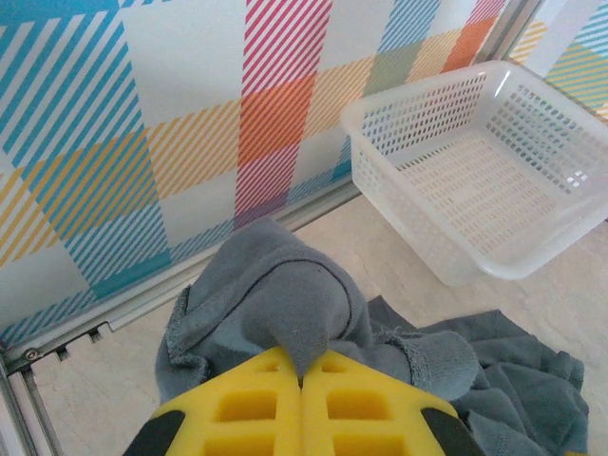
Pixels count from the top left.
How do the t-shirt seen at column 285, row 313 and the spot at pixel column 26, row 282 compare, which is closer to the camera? t-shirt seen at column 285, row 313
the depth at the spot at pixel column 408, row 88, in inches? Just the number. 18.6
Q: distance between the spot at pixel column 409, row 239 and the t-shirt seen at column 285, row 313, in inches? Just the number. 14.7
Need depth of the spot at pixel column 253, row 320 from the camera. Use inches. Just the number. 3.7
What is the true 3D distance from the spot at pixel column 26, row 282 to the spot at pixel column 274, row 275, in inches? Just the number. 12.4
